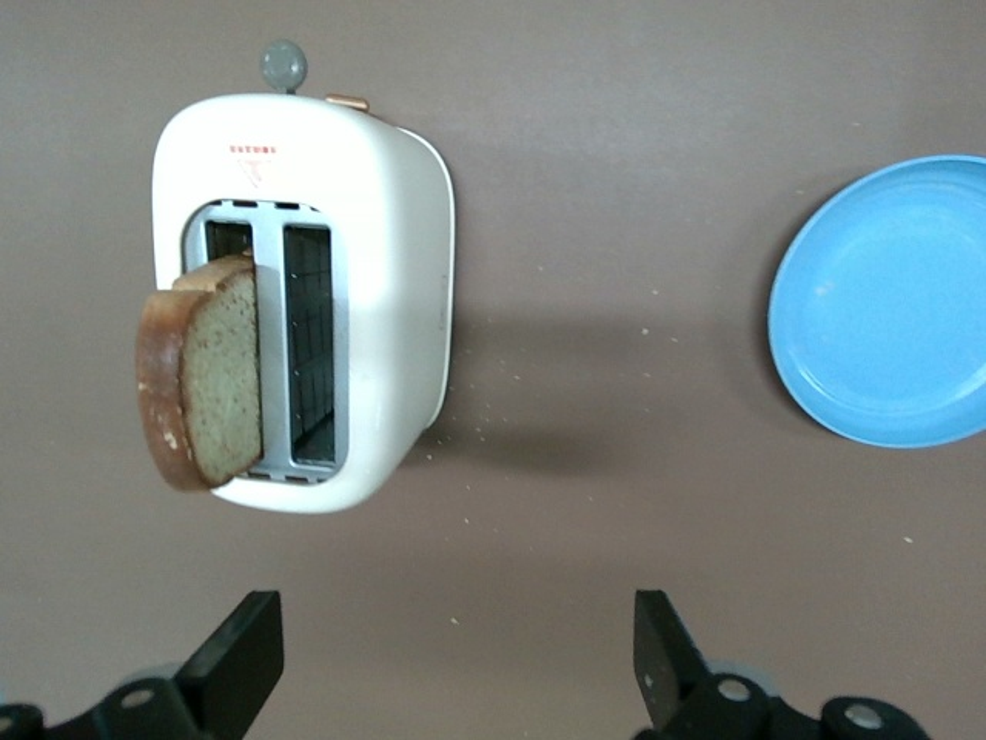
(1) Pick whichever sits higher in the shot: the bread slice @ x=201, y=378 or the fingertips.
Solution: the bread slice @ x=201, y=378
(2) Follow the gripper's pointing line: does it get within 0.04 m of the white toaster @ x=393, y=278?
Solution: nope
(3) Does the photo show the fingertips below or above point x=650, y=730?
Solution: above
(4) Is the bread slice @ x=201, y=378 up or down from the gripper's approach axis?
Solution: up
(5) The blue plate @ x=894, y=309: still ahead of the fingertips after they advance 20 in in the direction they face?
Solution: nope
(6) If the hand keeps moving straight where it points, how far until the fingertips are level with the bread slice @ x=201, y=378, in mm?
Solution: 105 mm
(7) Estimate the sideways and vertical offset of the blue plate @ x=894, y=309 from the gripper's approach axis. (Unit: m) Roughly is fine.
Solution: 0.29 m right, then 0.09 m up
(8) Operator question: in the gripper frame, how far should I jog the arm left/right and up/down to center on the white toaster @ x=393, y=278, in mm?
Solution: 42 mm left, then 99 mm up
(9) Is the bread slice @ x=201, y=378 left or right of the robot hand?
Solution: left
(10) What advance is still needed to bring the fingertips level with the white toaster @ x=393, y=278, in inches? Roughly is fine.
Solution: 6 in
